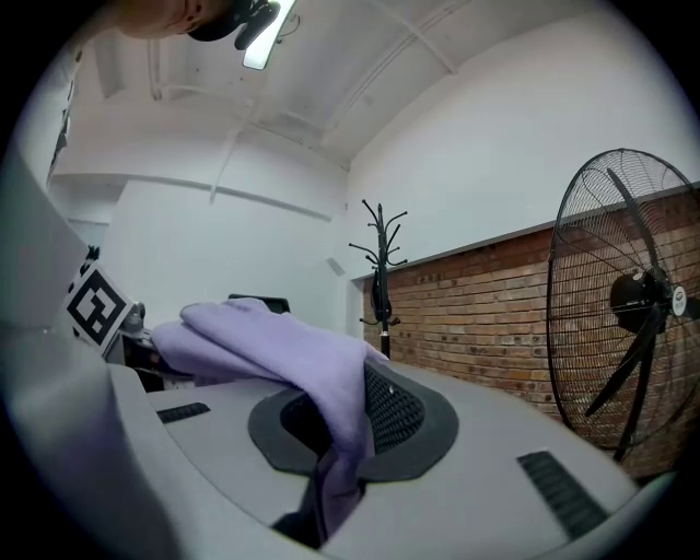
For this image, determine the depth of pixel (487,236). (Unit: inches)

26.7 inches.

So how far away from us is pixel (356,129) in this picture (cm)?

154.0 centimetres.

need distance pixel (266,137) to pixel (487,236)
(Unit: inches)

93.1 inches.

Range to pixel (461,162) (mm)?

789 millimetres.

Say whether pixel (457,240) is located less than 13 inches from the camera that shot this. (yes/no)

No.

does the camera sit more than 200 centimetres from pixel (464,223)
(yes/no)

No.

